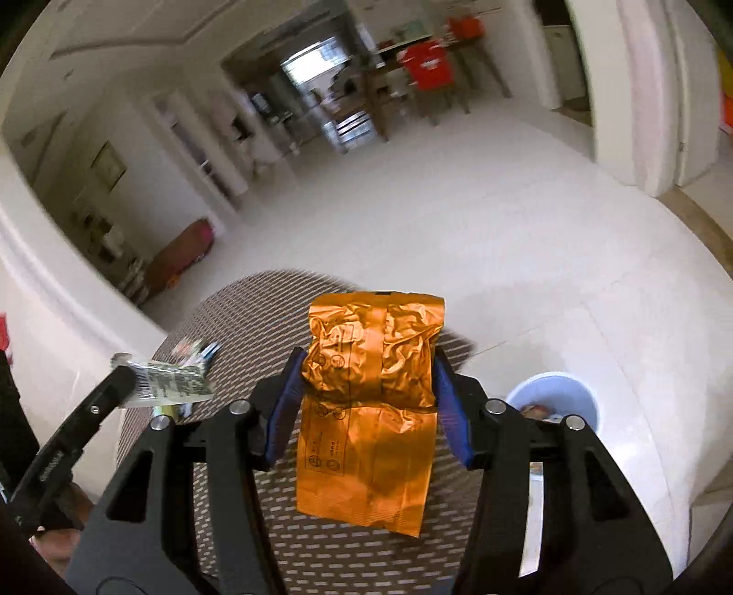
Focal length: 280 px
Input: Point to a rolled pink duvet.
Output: not visible
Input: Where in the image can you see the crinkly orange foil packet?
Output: (371, 398)
